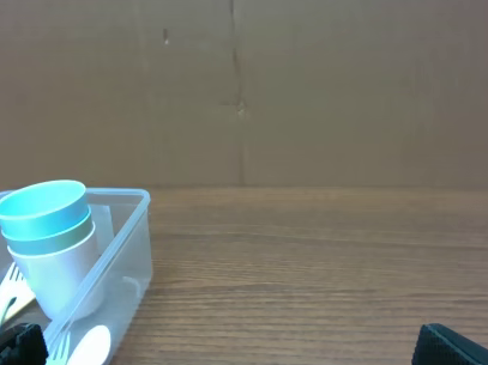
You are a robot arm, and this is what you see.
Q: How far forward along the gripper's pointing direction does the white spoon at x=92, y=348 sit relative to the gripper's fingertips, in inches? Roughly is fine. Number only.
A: 7
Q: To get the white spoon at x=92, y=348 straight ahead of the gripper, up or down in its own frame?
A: down
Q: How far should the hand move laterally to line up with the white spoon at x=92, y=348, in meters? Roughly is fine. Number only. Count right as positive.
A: -0.11
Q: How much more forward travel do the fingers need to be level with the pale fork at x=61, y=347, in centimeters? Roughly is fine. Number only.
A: 11
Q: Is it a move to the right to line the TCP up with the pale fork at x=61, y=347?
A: Nope.
